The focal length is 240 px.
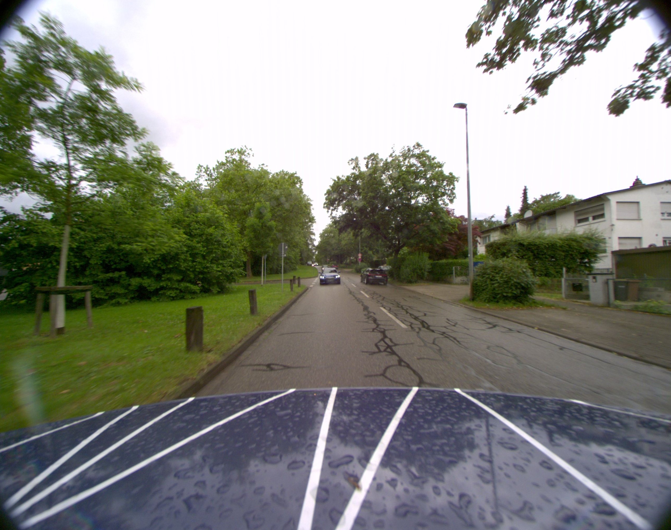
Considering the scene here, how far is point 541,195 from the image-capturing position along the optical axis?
53473 millimetres

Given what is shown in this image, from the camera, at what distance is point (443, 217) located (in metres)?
19.1

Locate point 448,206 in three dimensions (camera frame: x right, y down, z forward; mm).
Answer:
(9185, -4716, 19440)

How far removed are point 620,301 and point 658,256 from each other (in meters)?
7.06

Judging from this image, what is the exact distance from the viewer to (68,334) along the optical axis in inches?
214

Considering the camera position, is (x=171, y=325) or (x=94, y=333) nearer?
(x=94, y=333)

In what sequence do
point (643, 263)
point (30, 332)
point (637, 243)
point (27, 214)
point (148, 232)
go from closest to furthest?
point (148, 232), point (30, 332), point (27, 214), point (643, 263), point (637, 243)

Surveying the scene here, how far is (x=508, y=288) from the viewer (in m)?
8.99

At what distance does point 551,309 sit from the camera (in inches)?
342

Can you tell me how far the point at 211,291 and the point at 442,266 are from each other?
1812 cm

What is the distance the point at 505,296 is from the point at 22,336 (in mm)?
14043

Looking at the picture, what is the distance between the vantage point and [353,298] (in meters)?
12.1

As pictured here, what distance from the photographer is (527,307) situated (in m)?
8.95

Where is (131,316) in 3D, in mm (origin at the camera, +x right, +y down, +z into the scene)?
(-6831, 1743, 7962)

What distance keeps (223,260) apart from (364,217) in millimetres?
11098

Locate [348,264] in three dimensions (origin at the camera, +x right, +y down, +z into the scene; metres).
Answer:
(4.31, -0.01, 79.68)

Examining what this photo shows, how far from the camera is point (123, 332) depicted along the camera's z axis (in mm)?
5739

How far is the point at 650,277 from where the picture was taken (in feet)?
38.6

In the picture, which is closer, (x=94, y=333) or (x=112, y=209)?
(x=94, y=333)

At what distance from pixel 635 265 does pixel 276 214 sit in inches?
1265

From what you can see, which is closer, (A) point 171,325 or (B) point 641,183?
(A) point 171,325

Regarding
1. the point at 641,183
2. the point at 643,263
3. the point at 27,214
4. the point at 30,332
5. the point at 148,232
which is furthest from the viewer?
the point at 641,183

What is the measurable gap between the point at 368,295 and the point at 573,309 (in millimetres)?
8411
